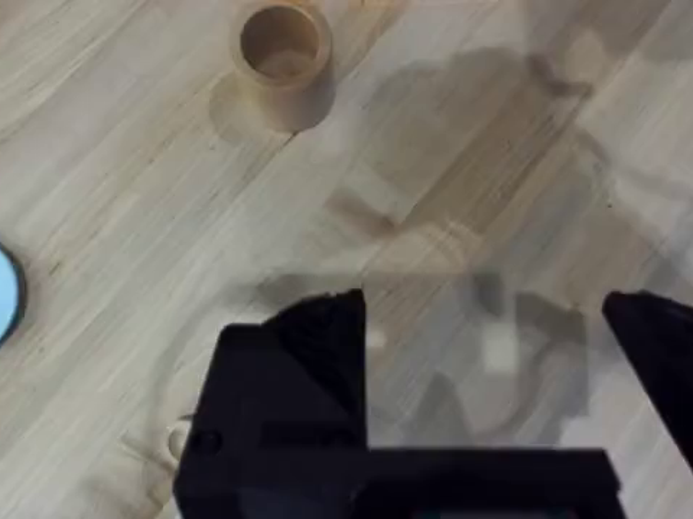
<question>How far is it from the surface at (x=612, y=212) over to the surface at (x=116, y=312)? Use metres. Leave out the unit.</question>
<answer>0.322</answer>
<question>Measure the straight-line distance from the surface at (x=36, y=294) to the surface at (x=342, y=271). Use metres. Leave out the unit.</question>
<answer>0.188</answer>
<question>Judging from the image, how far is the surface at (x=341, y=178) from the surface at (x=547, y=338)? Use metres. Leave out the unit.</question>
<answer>0.166</answer>
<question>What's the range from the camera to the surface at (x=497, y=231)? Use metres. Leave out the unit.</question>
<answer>0.336</answer>
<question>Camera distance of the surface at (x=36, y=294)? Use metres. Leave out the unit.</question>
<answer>0.329</answer>
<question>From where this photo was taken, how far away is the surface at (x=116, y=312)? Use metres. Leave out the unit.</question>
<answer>0.327</answer>
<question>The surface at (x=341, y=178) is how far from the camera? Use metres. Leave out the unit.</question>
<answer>0.342</answer>
